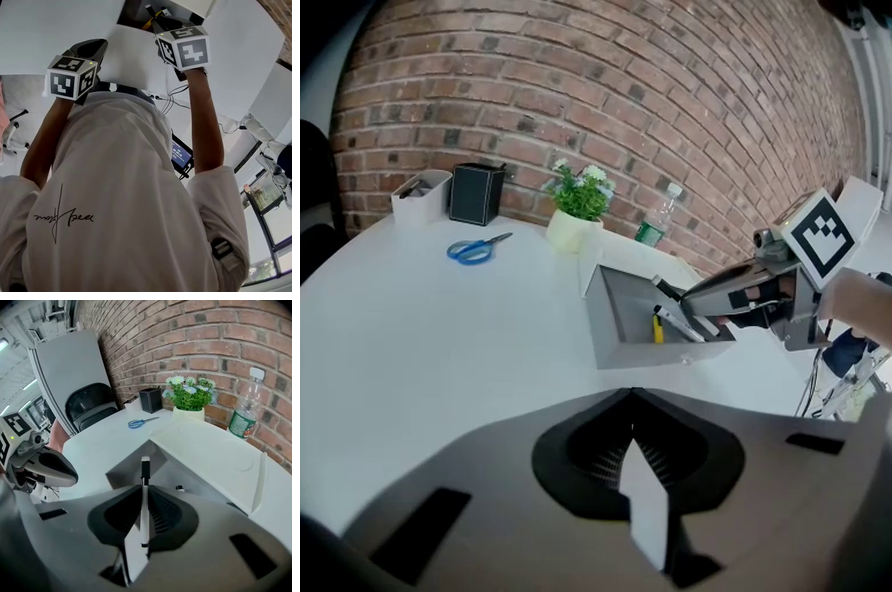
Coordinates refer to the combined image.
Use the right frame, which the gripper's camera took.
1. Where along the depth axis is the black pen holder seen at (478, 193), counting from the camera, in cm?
30.3 cm
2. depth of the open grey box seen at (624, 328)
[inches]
9.8 in
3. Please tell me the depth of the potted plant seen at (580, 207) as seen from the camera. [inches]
13.7 in
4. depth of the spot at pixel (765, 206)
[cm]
49.1 cm
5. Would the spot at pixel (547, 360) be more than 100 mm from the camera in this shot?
yes
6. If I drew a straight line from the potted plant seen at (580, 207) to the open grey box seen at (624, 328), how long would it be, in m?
0.265 m
